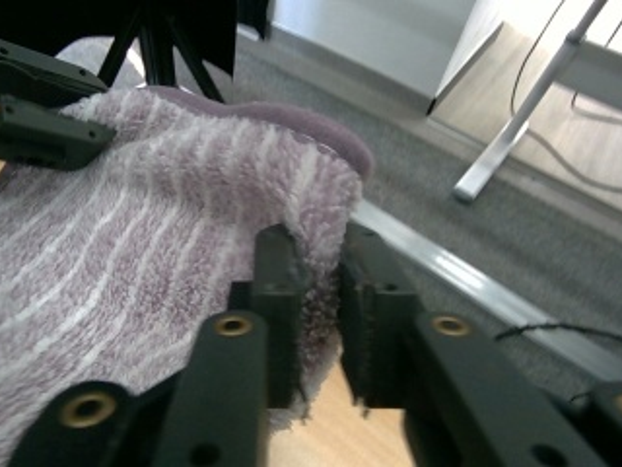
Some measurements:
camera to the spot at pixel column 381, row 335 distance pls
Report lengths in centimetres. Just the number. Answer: 7.5
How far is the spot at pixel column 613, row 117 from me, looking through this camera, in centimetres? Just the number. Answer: 178.0
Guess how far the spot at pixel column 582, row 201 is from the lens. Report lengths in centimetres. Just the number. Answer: 145.7
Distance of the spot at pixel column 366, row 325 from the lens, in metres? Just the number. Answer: 0.075
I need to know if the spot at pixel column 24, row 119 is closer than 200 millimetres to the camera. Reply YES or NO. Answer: YES
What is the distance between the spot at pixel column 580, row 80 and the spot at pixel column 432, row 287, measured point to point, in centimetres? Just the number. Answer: 77.5
